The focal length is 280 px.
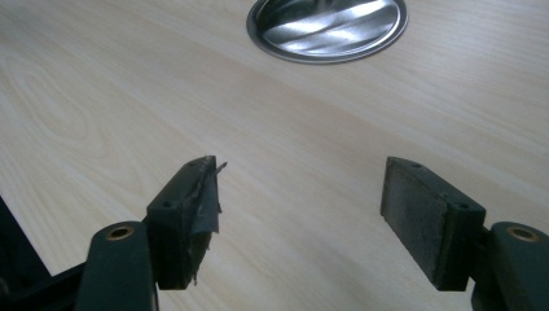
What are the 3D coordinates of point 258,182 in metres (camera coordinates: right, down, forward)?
(-0.010, 0.016, 0.172)

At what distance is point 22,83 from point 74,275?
0.289m

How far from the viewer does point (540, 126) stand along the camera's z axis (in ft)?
0.565

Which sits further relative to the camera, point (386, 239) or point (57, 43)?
point (57, 43)

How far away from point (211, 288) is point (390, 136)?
13.8 centimetres

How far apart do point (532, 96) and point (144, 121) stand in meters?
0.272

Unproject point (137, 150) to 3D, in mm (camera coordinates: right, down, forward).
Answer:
(-96, -3, 197)

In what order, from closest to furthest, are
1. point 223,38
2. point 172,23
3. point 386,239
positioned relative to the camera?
point 386,239 < point 223,38 < point 172,23

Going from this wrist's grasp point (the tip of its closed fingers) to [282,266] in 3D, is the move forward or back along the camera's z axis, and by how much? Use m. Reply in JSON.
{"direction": "forward", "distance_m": 0.031}

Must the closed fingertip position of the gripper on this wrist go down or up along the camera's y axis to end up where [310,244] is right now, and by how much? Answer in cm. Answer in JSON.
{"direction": "down", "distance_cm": 4.0}

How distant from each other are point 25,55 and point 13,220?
20.1 cm

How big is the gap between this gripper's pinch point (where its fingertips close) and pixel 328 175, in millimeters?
62

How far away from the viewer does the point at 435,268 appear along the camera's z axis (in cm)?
7.3

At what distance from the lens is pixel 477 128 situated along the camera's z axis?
176mm

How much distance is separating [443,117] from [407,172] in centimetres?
12.4

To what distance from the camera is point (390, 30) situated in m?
0.235

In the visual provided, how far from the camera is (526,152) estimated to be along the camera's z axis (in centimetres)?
16.4

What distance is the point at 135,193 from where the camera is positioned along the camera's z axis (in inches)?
6.99

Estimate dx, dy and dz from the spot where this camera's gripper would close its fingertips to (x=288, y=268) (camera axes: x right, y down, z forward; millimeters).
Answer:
(-2, 51, 30)

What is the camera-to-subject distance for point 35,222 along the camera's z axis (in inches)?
6.86

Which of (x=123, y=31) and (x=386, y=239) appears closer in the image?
(x=386, y=239)

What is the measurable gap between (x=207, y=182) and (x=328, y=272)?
3.40 inches

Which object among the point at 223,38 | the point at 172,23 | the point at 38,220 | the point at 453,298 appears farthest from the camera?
the point at 172,23

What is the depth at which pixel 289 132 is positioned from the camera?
0.626ft

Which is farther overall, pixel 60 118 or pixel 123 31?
pixel 123 31

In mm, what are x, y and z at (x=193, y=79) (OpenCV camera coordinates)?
(-67, -63, 233)

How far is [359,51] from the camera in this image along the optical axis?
225 mm
